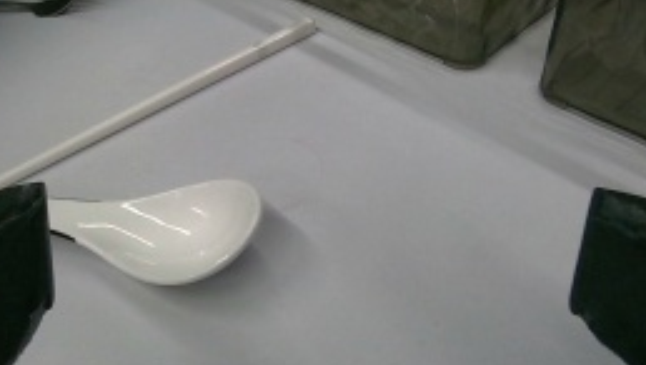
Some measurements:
- How far into the scene is the spot at pixel (294, 203), counting from the camera? Report lengths in inches.
- ~7.8 in.
- Let me know whether the spot at pixel (58, 31) is farther from the camera than 22 in.
- Nope.
- What's the camera's distance to the spot at pixel (411, 91)? Report lengths in inches.
- ~9.3 in.
- Could you estimate how far the spot at pixel (336, 301) is from the camera? Report lengths in inches.
- ~6.7 in.
- Between the spot at pixel (369, 128) and the spot at pixel (489, 148), what's the distance? Report lengths in inches.
- ~1.8 in.
- Quick one: depth of the spot at pixel (542, 271)? Report lengths in inches.
- ~6.8 in.
- Estimate how far from the lens the spot at pixel (369, 128) is. Report lengths in inches.
- ~8.7 in.
